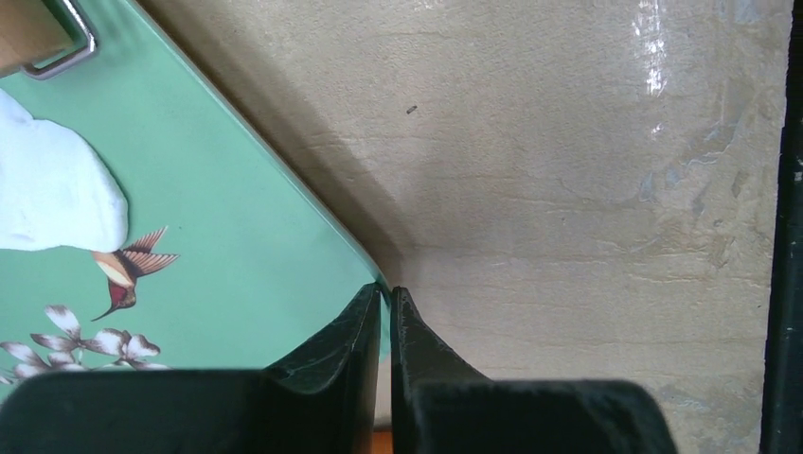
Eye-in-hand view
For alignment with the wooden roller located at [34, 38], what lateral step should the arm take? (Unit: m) left: 0.105 m
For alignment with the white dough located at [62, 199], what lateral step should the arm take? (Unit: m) left: 0.134 m
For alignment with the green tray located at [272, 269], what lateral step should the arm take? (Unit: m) left: 0.049 m
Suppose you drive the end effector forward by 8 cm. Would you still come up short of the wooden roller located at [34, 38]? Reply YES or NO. NO
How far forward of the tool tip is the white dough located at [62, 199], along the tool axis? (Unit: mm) ~40 mm
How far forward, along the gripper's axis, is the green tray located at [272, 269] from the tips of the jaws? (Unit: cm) ~2.2 cm
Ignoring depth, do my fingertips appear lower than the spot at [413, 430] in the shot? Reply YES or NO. NO
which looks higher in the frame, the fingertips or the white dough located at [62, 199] the white dough located at [62, 199]
